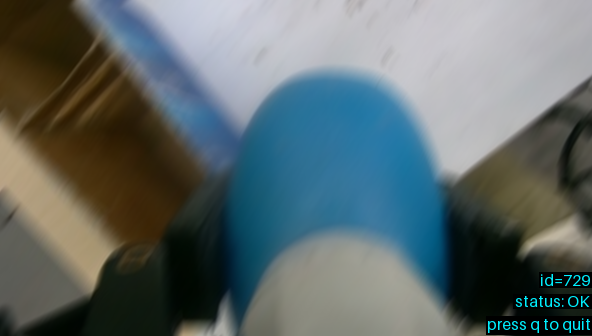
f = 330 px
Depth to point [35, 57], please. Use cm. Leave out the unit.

32.2

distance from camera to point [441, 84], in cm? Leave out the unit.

37.8

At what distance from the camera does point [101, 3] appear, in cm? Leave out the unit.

26.5

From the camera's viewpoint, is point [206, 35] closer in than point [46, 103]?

no

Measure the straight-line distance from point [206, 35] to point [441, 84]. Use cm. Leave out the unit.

27.6

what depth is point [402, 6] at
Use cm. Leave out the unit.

36.9

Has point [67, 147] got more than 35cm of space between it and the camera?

no

